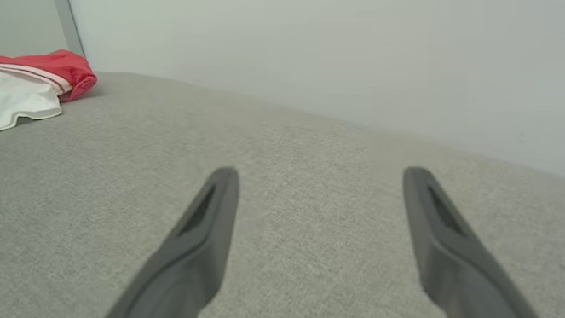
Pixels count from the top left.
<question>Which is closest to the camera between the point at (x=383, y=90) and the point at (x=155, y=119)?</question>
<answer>Pretty sure it's the point at (x=155, y=119).</answer>
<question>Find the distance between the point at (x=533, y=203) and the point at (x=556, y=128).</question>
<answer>That's roughly 24.9 centimeters.</answer>
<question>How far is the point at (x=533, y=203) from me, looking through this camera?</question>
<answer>About 26.6 centimeters from the camera.</answer>
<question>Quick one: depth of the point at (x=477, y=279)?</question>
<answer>The depth is 7.0 centimeters.</answer>
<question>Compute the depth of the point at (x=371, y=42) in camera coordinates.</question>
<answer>Close to 55.7 centimeters.</answer>
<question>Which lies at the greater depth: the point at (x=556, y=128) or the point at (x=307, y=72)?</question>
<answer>Farther: the point at (x=307, y=72)</answer>
